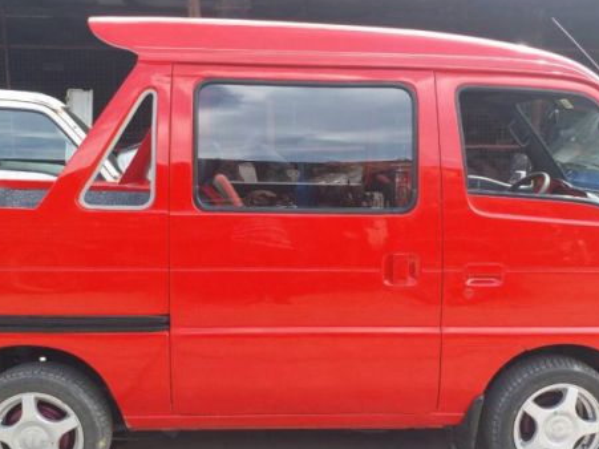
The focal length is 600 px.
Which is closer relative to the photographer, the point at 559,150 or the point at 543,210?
the point at 543,210

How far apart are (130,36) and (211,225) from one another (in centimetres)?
91

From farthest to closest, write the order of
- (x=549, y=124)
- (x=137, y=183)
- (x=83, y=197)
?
1. (x=549, y=124)
2. (x=137, y=183)
3. (x=83, y=197)

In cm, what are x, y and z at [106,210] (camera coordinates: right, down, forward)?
(-85, -6, 266)

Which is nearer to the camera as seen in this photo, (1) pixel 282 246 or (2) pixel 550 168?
(1) pixel 282 246

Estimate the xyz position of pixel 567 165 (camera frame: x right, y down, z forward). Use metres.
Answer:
(2.02, -0.45, 4.51)

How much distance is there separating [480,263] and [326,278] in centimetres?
72

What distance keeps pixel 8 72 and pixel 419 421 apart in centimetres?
987

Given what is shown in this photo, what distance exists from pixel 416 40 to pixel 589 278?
1.37 m

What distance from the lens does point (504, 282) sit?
2776 millimetres

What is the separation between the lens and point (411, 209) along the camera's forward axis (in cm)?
272

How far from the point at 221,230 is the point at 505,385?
5.08ft

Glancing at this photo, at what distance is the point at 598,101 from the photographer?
2843mm

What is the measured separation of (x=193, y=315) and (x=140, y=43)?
4.08 feet

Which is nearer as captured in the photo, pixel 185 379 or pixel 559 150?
pixel 185 379

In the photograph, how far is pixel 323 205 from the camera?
278 centimetres

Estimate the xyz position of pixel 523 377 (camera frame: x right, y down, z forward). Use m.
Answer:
(1.07, 0.73, 2.86)

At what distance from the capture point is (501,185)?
10.4ft

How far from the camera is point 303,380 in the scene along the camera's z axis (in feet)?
9.20

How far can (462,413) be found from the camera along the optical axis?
9.51 feet

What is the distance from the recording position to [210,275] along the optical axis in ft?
8.87

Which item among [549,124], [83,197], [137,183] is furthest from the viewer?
[549,124]

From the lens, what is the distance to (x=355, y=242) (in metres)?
2.71
